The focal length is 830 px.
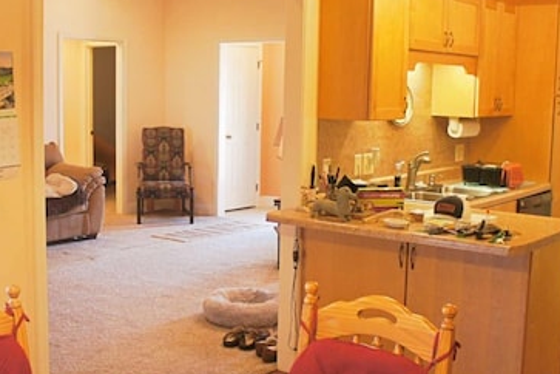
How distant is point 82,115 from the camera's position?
11.5 m

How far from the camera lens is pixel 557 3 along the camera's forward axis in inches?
247

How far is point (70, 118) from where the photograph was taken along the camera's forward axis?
1165 centimetres

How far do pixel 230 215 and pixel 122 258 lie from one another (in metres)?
2.90

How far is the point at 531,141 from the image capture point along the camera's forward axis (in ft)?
21.1

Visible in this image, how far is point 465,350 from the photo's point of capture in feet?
13.4

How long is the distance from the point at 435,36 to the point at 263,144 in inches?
243

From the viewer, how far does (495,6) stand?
603cm

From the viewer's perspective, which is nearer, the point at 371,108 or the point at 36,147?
the point at 36,147

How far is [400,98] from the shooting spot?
4.97 metres

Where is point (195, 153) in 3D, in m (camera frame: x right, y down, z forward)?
(-1.07, -0.42, 10.42)

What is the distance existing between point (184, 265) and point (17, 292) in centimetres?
514

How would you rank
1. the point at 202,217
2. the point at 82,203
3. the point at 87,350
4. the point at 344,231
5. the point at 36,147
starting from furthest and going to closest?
the point at 202,217, the point at 82,203, the point at 87,350, the point at 344,231, the point at 36,147

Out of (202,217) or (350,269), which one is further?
(202,217)

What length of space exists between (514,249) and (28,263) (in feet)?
6.95

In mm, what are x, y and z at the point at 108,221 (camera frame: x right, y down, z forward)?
(-2024, 411, 9712)

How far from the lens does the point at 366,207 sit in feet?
14.7

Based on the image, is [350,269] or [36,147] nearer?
[36,147]

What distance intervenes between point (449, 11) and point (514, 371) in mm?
2520

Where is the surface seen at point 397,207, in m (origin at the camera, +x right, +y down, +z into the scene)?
(0.65, 0.12, 4.58)

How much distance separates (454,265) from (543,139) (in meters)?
2.71

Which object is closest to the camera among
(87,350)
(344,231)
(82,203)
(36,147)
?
(36,147)

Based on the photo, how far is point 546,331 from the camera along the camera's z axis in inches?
164
